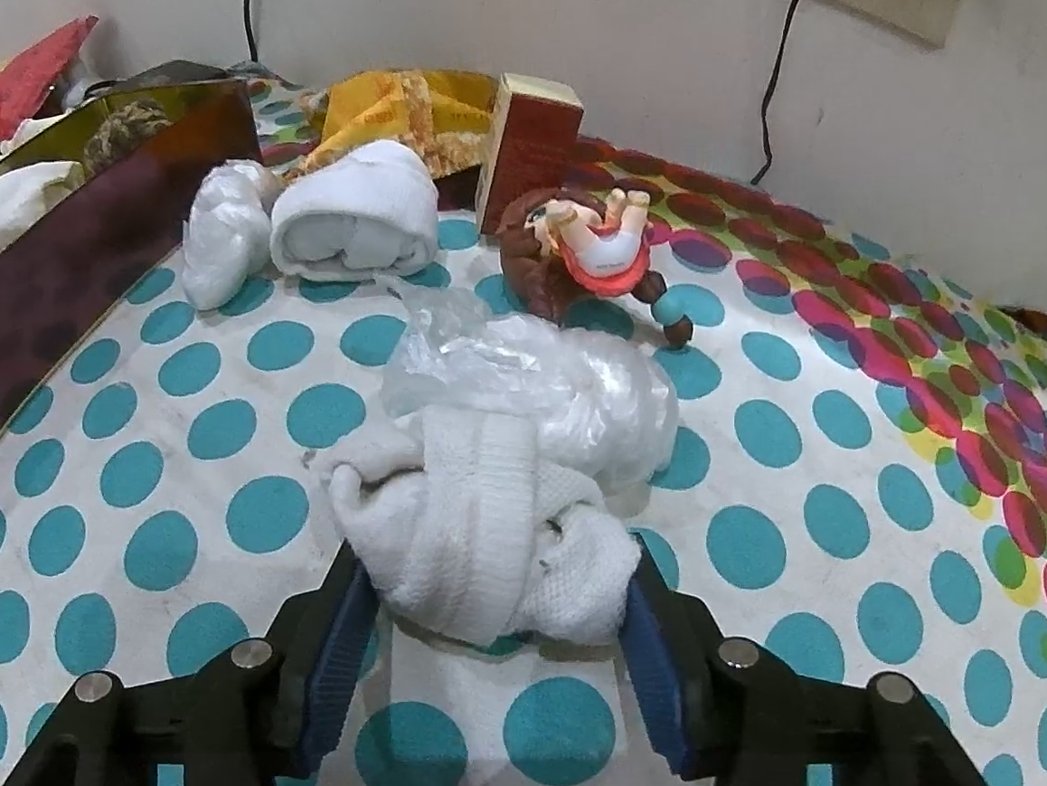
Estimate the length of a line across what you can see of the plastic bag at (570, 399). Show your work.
Physical span ≈ 7.0 cm
Endpoints: (398, 340), (674, 435)
Span in pixels = √((674 − 398)² + (435 − 340)²) = 292 px
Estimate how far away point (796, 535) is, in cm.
13.7
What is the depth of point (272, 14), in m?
0.34
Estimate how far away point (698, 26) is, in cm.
22.4
